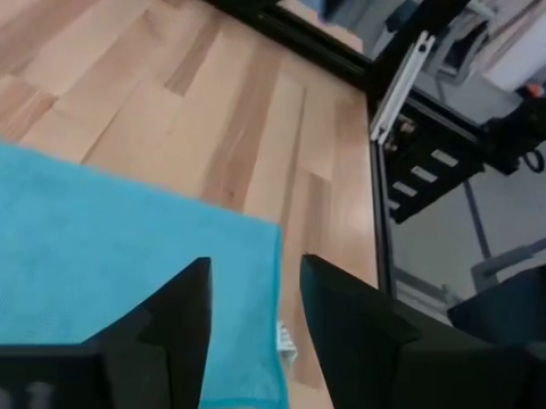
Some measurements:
1. how far till the fingertips are even with the blue towel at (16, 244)
10.7 centimeters
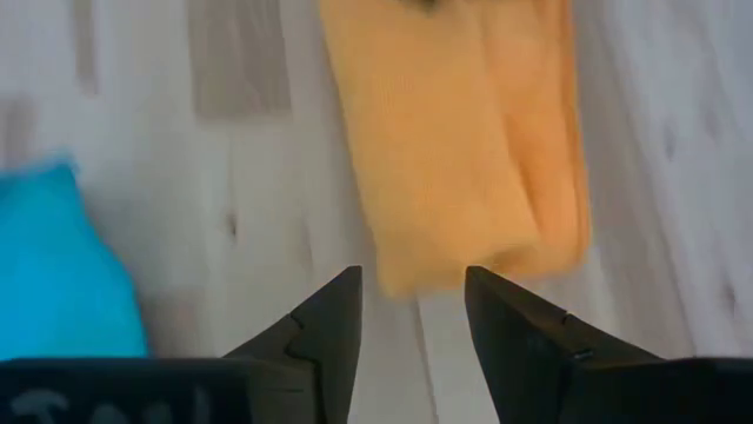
2. how far till the fingertips are even with the orange towel at (461, 121)
7.5 centimeters
